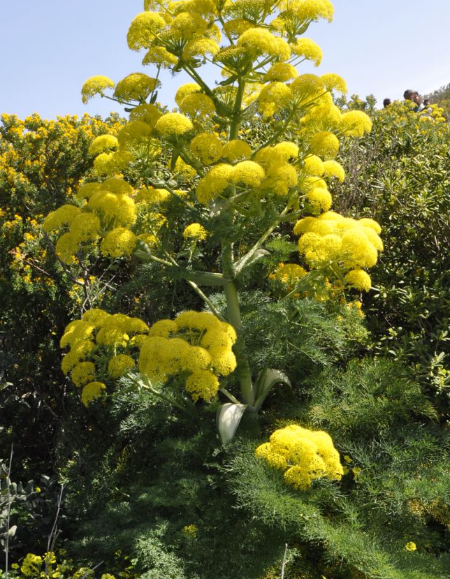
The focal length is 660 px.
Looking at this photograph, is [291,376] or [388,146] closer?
[291,376]

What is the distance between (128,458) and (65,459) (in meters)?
0.55

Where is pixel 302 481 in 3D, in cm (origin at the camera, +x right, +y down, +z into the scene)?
(36, 89, 302)

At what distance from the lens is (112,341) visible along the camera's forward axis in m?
3.52

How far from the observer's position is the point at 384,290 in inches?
175

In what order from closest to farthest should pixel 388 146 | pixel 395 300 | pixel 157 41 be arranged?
pixel 157 41, pixel 395 300, pixel 388 146

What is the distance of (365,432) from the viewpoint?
3.78 metres

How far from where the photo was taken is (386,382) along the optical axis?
385cm

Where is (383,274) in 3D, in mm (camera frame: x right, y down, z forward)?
(1121, -108, 4647)

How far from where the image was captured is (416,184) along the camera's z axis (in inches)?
193

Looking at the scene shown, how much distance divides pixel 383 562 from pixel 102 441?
234 centimetres

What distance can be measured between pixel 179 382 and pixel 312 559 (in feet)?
4.05

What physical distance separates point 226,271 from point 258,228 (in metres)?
0.31

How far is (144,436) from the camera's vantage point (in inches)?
180

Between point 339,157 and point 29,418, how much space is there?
10.8 feet

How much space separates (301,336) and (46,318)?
267 centimetres

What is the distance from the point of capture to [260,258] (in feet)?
12.8

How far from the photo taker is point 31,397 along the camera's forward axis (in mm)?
5418

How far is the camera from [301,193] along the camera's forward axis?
155 inches

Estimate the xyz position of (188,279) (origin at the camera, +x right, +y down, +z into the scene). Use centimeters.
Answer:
(-21, -5, 381)

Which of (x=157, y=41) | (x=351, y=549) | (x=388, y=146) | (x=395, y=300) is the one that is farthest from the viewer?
(x=388, y=146)

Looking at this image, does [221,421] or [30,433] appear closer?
[221,421]

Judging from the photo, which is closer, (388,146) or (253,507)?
(253,507)
